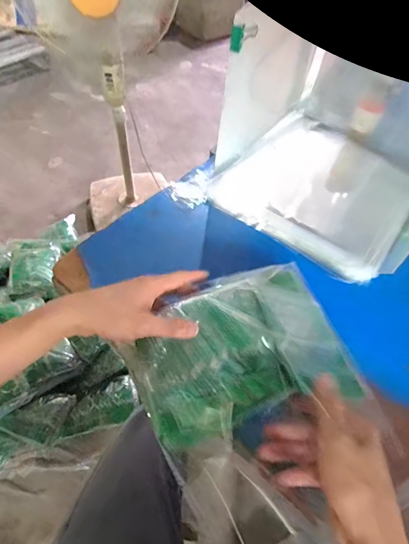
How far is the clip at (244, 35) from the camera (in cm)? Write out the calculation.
Edges: (237, 24), (237, 53)
Real size ≈ 4.1 cm
Apparent size = 53 − 24 = 29 px
Focal length ≈ 350 px
Depth = focal length × real size / apparent size = 350 × 4.1 / 29 = 49.5 cm
